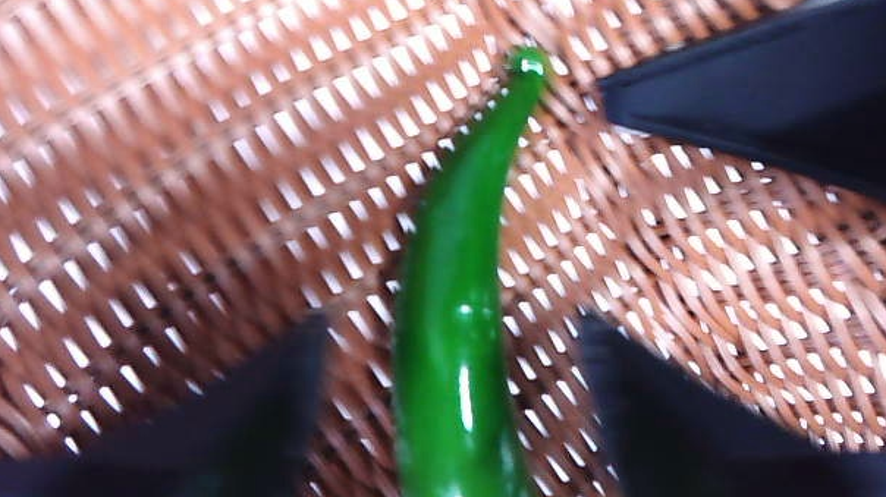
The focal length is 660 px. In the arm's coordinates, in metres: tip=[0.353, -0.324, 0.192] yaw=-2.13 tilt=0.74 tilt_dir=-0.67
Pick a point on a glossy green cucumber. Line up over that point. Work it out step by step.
Glossy green cucumber: at (456, 430)
Spot straight below the gripper: (453, 329)
Gap right in the picture ≈ -0.004 m
Gap up in the picture ≈ -0.020 m
Picture right, in the arm's axes = (cos(yaw), sin(yaw)) = (cos(-2.13), sin(-2.13)) = (-0.531, -0.848)
Picture up, in the arm's axes = (-sin(yaw), cos(yaw)) = (0.848, -0.531)
Move = gap right × picture right + gap up × picture up = -0.004 × (-0.531, -0.848) + (-0.020) × (0.848, -0.531) = (-0.015, 0.014) m
Goal = tip + move = (0.353, -0.324) + (-0.015, 0.014) = (0.338, -0.310) m
Length of the move = √((-0.015)² + 0.014²) = 0.021 m
Already lined up (within 0.02 m)? 0.021 ≥ 0.02, so no
